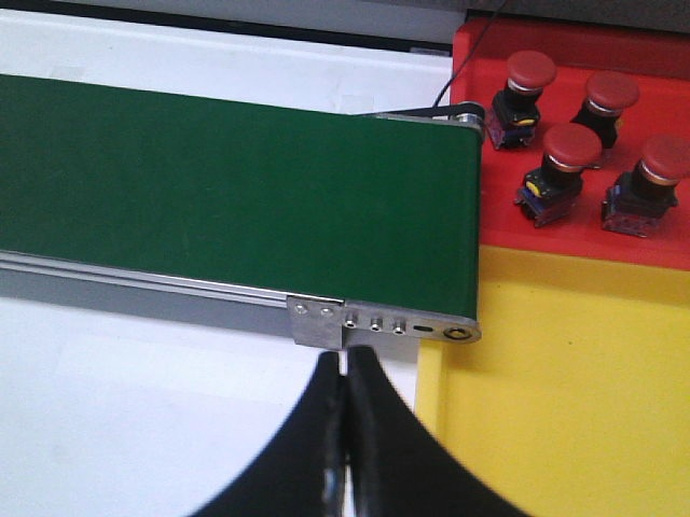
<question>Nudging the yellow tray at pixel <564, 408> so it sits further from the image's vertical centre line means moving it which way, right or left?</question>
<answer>right</answer>
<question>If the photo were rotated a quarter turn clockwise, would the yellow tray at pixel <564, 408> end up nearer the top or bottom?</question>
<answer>bottom</answer>
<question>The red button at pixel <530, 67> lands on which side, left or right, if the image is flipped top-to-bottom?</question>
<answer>right</answer>
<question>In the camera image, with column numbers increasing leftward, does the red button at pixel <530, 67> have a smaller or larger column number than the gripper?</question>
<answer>smaller</answer>
